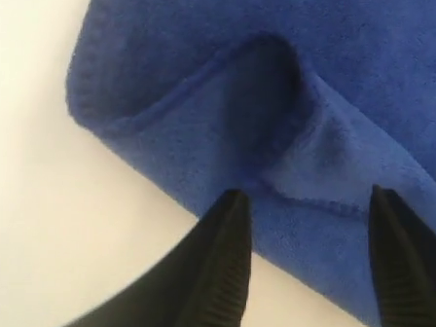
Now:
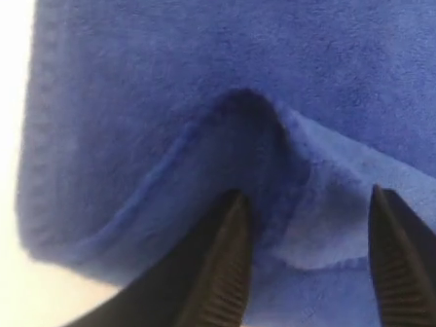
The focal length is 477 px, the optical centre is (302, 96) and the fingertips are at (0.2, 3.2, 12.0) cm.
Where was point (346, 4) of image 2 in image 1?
out of view
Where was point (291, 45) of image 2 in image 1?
[314, 9]
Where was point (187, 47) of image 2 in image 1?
out of view
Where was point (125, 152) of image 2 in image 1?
[160, 62]
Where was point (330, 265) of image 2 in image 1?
[307, 199]
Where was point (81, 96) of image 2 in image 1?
[137, 6]
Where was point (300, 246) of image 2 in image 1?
[288, 174]
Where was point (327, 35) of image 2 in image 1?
[345, 9]
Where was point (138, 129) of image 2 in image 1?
[176, 46]
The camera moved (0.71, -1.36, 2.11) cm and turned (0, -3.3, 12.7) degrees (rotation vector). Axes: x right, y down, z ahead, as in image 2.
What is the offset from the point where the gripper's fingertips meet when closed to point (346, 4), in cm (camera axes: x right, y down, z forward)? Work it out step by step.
Same point in image 1: out of view, so can't triangulate
Estimated depth: about 14.4 cm
Right of the camera = (x - centre x) * depth / focal length = (346 - 302) * 14.4 / 477 = 1.3 cm
Down from the camera = (y - centre y) * depth / focal length = (4 - 96) * 14.4 / 477 = -2.8 cm
Offset = (right, down, depth) - fingertips = (1.3, -2.8, 14.4) - (0.2, 3.2, 12.0) = (1.1, -6.0, 2.4) cm
Between the fingers? no
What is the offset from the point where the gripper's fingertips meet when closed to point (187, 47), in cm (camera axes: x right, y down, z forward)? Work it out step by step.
Same point in image 1: out of view, so can't triangulate
Estimated depth: about 12.3 cm
Right of the camera = (x - centre x) * depth / focal length = (187 - 302) * 12.3 / 477 = -3.0 cm
Down from the camera = (y - centre y) * depth / focal length = (47 - 96) * 12.3 / 477 = -1.3 cm
Offset = (right, down, depth) - fingertips = (-3.0, -1.3, 12.3) - (0.2, 3.2, 12.0) = (-3.2, -4.5, 0.3) cm
Between the fingers? no
